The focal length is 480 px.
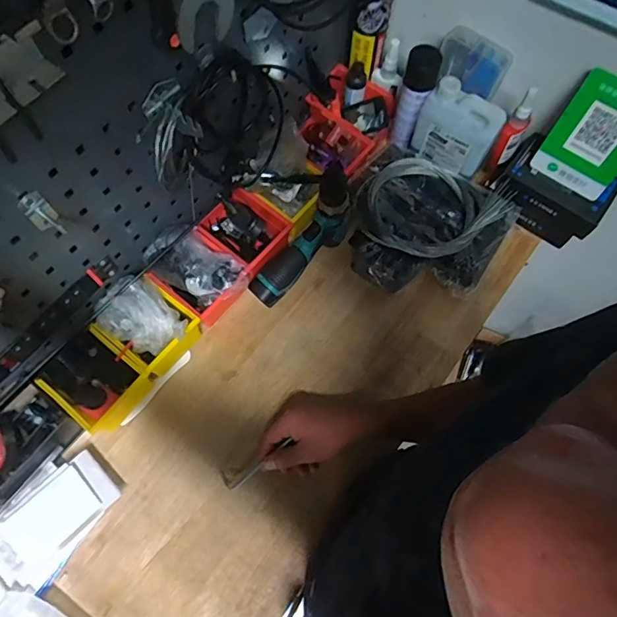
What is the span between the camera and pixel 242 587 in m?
0.627

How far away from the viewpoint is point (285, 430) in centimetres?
65.0

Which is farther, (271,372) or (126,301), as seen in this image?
(271,372)

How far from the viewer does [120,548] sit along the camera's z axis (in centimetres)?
64.0

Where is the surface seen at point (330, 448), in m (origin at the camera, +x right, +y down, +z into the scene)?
(0.028, 0.180, 0.616)

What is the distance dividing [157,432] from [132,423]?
0.041 metres

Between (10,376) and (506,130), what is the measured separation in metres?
0.786

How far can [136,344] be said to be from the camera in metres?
0.668

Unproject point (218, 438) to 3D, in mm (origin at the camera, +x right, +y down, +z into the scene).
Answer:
(-130, 186, 690)

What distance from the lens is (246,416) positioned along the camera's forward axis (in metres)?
0.703

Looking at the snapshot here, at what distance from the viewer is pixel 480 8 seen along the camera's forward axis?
0.681m

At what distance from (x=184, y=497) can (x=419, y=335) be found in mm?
415

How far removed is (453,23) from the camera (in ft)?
2.442

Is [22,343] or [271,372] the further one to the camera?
[271,372]

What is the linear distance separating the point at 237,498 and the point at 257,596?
4.86 inches

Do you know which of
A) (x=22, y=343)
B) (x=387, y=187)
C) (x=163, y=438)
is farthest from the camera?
(x=387, y=187)

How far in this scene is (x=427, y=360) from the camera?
735 millimetres

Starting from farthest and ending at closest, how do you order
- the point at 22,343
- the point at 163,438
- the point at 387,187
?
the point at 387,187, the point at 163,438, the point at 22,343

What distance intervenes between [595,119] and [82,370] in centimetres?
78.7

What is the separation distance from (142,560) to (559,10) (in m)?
0.884

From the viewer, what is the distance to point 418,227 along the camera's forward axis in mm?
744

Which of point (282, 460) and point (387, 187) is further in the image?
point (387, 187)

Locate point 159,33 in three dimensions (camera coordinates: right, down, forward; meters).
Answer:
(-0.145, -0.267, 0.465)
